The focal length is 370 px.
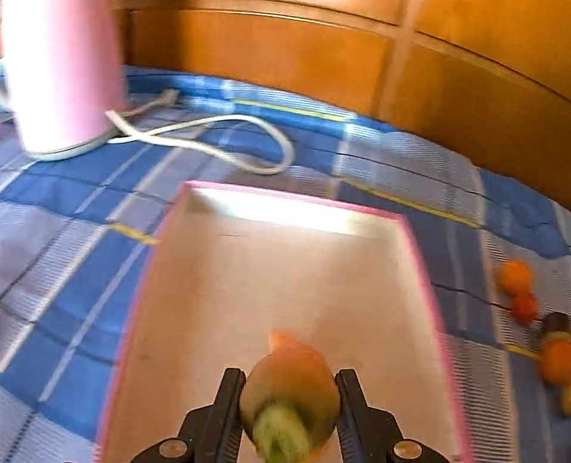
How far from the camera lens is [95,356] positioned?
197mm

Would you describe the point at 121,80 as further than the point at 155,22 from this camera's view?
No

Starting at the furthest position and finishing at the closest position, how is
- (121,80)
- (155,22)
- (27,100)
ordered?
1. (155,22)
2. (121,80)
3. (27,100)

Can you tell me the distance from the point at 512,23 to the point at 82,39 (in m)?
0.502

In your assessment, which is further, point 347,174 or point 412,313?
point 347,174

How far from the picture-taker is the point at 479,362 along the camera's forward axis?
0.783 ft

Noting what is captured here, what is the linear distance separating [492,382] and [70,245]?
347 mm

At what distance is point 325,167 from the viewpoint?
393 mm

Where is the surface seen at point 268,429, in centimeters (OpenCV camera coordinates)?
(-0.5, 5.4, 8.9)

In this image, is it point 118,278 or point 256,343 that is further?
point 118,278

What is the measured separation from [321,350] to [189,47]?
1.471ft

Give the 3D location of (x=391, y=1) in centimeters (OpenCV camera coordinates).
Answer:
(13.0, -29.6, 38.3)

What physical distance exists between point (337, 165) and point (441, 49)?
22.2 centimetres

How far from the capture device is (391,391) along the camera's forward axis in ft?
0.678

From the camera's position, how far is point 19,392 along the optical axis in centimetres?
16.4

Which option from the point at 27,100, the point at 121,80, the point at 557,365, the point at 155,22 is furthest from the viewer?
the point at 155,22

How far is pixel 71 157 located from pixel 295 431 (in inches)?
15.49

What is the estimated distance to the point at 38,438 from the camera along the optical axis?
0.149 metres

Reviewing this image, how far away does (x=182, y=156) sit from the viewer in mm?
374

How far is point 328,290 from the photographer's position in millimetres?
264

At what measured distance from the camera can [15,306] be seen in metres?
0.208

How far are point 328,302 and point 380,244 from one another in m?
0.085

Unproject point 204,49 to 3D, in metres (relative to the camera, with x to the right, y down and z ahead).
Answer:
(-0.112, -0.262, 0.465)
